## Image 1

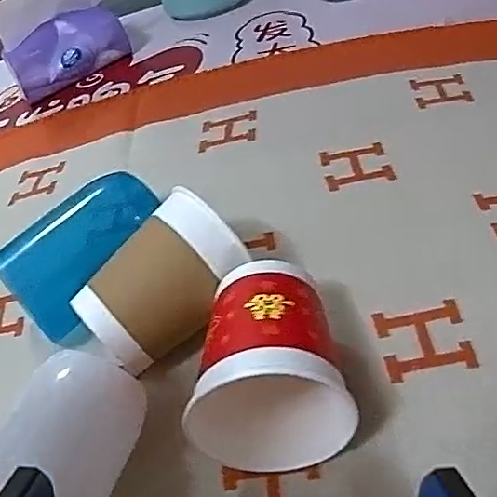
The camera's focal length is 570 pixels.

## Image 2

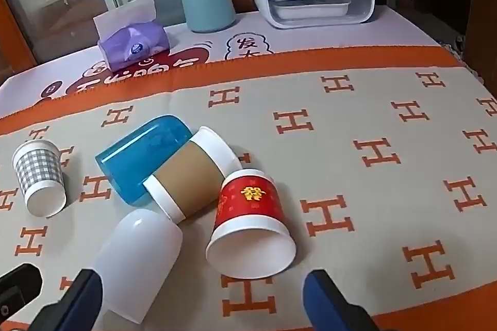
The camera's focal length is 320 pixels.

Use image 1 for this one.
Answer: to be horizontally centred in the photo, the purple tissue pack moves right.
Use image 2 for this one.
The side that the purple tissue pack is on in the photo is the left.
